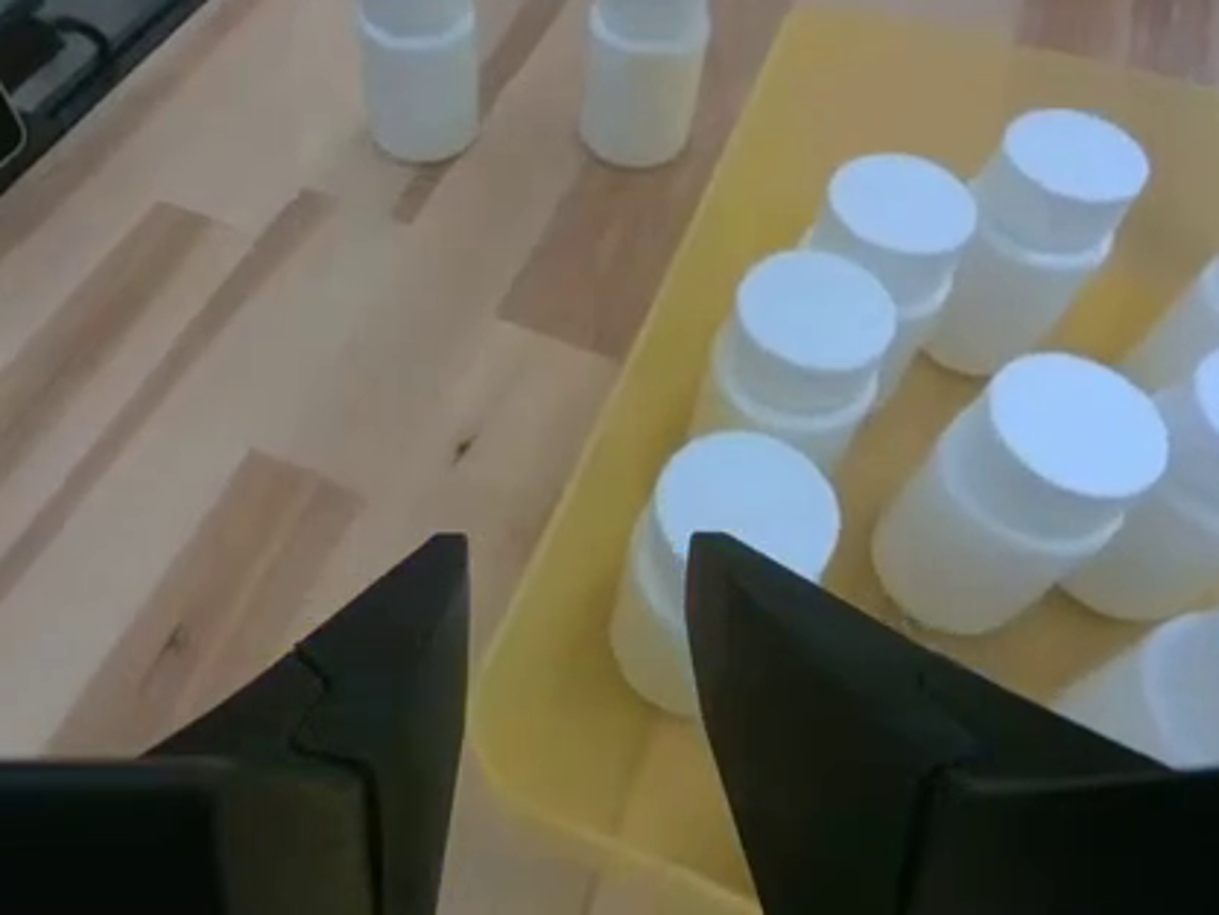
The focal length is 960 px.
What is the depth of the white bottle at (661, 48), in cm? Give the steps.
True size ≈ 3.6 cm
Opposite edges: (592, 43), (703, 52)
Size in the image = √((703 − 592)² + (52 − 43)²) = 111 px
Depth = focal length × true size / size in the image = 960 × 3.6 / 111 = 31.1 cm
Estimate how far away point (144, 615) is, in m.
0.25
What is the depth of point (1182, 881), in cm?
4.0
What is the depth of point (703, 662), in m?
0.10
